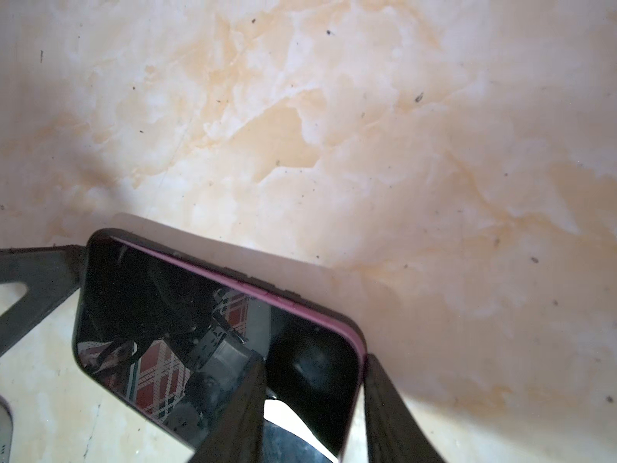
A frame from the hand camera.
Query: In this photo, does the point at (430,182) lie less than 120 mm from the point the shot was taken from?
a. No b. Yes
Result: b. Yes
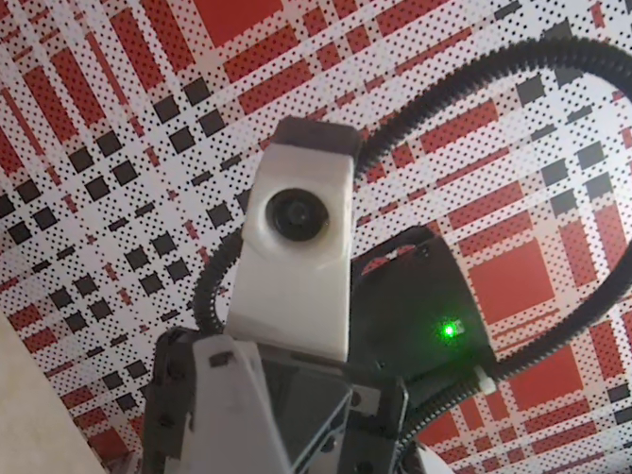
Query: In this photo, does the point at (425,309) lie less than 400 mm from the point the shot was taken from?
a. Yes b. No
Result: a. Yes
